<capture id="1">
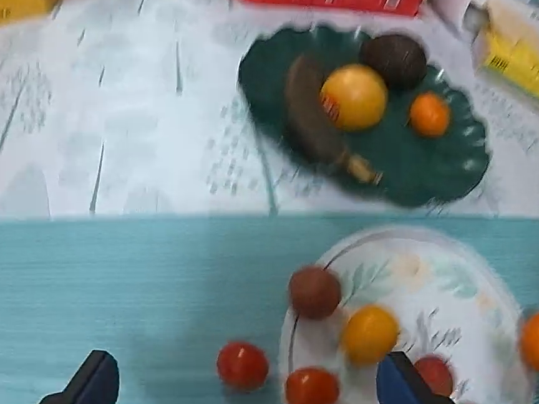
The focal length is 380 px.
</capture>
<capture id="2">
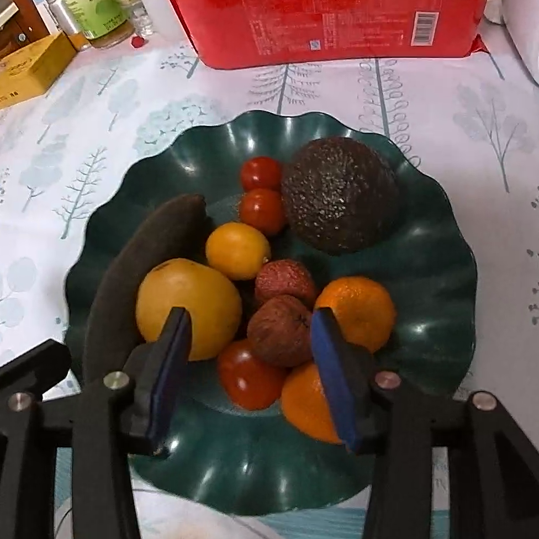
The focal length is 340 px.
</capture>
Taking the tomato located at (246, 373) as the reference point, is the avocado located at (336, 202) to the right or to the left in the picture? Right
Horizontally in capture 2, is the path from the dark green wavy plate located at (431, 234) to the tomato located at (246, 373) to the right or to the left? Left
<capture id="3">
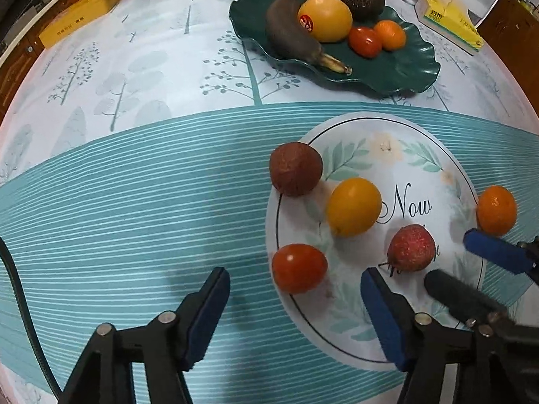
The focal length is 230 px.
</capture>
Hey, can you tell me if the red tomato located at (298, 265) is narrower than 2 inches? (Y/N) Y
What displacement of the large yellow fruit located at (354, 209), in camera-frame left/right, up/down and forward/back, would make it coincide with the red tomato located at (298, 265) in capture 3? Left: 1.2 inches, down: 1.1 inches, back: 0.3 inches
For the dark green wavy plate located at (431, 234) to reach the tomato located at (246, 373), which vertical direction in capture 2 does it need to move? Down
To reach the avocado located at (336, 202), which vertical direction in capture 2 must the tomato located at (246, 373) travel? Up
